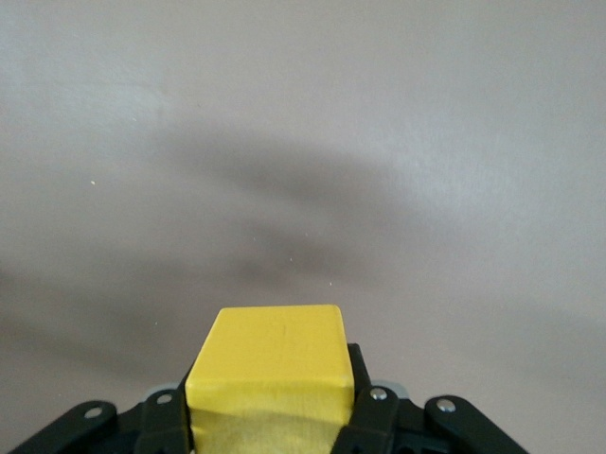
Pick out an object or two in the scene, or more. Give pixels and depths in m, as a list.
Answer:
- table [303,143]: 0.328 m
- block [273,364]: 0.121 m

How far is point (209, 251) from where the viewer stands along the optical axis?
0.358 meters

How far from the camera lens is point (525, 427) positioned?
332 millimetres

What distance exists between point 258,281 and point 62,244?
21.7 cm

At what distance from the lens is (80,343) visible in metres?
0.401

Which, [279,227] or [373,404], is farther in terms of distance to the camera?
[279,227]

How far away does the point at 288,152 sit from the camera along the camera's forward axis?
0.332 meters

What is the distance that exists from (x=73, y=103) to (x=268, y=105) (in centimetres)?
20.0

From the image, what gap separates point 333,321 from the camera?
0.150 meters

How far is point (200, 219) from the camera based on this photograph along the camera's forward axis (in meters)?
0.355

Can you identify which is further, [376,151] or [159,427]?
[376,151]

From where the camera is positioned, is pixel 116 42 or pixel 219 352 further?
pixel 116 42

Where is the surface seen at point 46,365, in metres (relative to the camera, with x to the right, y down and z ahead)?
(-0.294, 0.156, 0.413)

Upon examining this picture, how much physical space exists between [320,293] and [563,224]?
21.6 cm

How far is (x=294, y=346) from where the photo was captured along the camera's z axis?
0.429ft

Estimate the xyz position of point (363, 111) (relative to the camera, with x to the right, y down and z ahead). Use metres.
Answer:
(0.050, -0.101, 0.315)

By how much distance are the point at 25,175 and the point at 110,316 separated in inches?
6.80

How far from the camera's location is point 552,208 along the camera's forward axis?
30.2 centimetres
